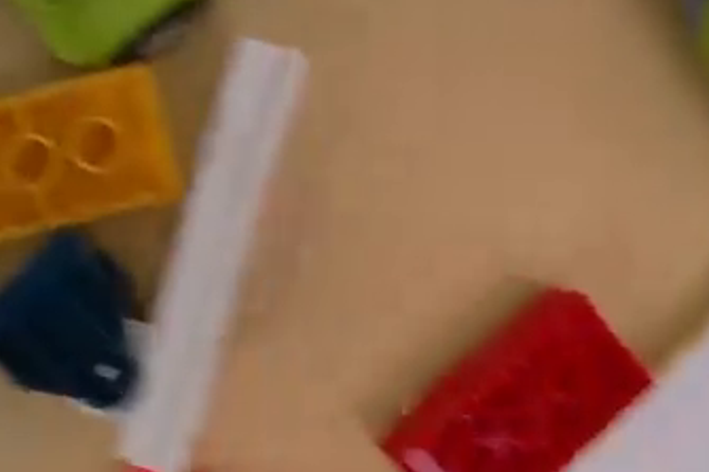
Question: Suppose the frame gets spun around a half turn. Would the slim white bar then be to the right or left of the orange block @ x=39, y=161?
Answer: left

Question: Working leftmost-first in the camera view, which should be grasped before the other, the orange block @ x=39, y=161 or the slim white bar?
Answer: the orange block

